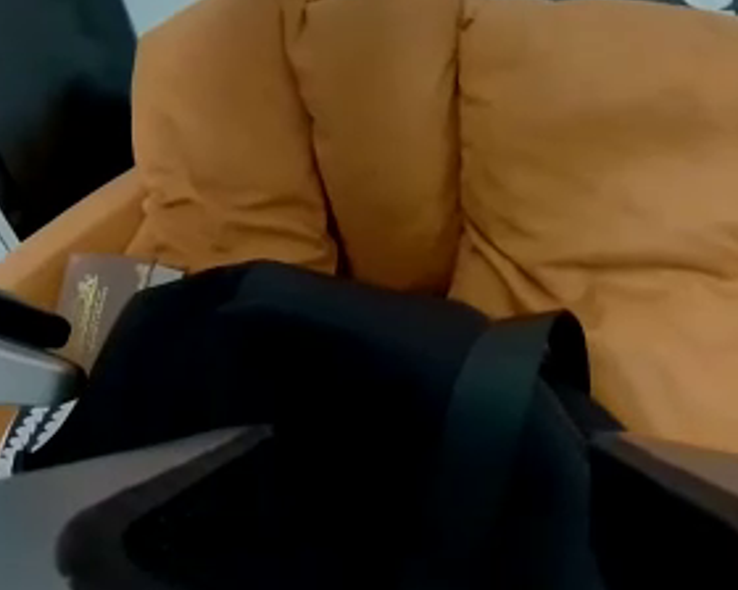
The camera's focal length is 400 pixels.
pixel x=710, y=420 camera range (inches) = 7.5
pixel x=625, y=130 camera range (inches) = 8.3
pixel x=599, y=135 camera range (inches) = 8.8
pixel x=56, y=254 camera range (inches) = 20.4
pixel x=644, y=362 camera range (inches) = 8.5
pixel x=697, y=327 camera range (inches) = 8.1
